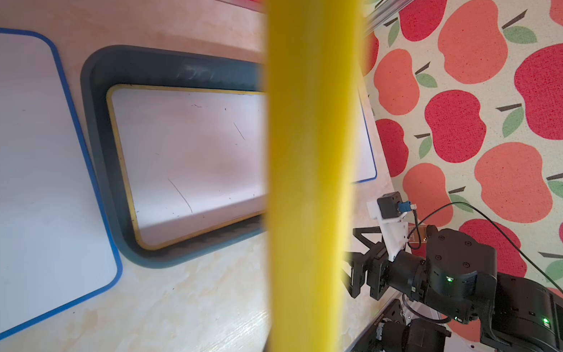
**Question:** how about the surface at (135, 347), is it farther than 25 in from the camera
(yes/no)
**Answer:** No.

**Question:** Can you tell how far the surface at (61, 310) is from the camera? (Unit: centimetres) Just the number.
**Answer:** 27.5

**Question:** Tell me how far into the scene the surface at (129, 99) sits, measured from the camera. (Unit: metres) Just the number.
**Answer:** 0.340

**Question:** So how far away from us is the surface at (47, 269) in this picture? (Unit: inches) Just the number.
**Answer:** 10.8

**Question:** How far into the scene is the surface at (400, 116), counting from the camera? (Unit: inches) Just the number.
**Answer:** 29.0

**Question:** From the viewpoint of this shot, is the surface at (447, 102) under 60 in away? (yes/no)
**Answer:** Yes.

